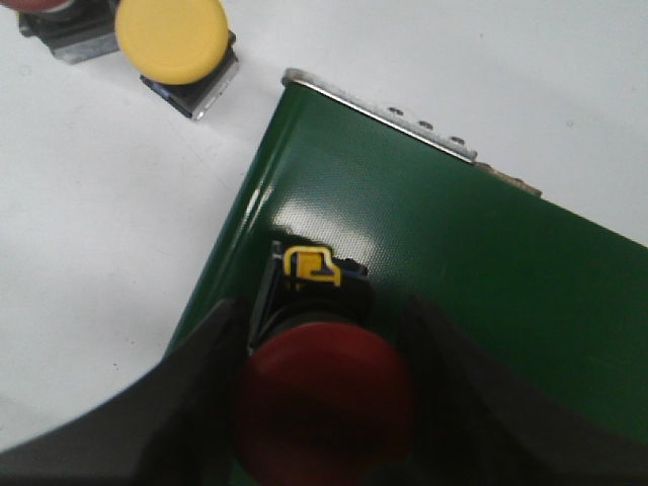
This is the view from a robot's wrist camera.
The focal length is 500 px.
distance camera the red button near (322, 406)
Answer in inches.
3.9

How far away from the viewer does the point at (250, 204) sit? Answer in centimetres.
18.7

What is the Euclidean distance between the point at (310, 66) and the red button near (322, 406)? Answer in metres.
0.196

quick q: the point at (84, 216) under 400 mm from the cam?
Yes.

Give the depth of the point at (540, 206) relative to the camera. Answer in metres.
0.202

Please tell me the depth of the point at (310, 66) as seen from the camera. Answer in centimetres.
25.6

